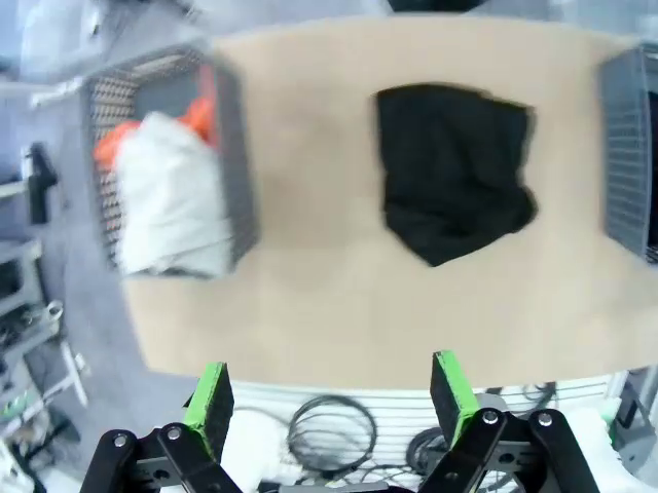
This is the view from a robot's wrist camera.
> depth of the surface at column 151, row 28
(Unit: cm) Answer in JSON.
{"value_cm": 134.2}
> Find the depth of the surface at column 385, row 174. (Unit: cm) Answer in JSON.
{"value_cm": 49.1}
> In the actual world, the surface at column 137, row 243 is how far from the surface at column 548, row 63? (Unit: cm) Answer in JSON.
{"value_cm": 60.5}
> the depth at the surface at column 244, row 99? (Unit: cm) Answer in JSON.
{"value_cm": 51.1}
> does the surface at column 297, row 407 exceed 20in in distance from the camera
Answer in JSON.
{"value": true}
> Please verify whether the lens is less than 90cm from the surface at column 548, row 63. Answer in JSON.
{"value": true}
